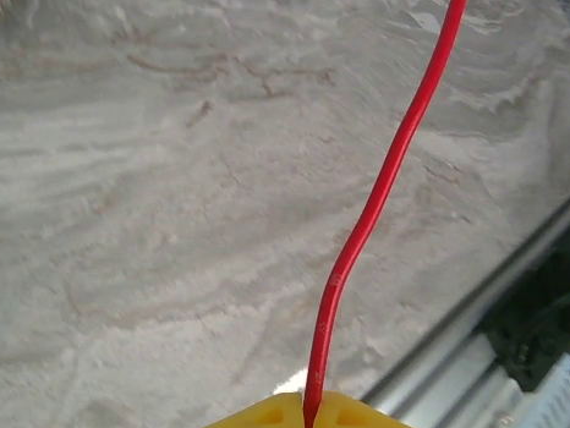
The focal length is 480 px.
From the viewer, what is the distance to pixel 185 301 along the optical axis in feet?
0.843

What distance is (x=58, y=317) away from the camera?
0.745 ft

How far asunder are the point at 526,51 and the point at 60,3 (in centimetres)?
42.1

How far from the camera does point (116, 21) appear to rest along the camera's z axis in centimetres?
28.2

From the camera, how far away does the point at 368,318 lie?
12.14 inches

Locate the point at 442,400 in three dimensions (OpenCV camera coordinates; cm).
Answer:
(10.8, 12.8, 31.7)

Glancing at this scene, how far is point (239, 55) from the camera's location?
12.41 inches

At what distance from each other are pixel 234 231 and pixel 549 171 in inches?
12.91

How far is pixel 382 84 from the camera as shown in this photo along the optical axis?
14.56 inches

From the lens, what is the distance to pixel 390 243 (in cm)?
33.3

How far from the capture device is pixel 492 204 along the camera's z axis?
39.4 centimetres

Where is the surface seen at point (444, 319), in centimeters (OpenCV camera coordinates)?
(11.5, 7.6, 33.8)

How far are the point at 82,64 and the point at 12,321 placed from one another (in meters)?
0.139

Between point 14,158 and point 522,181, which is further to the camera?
point 522,181

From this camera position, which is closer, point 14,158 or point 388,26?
point 14,158

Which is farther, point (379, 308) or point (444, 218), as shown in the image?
point (444, 218)

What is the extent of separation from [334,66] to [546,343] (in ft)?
0.882

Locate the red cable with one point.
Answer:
(385, 188)
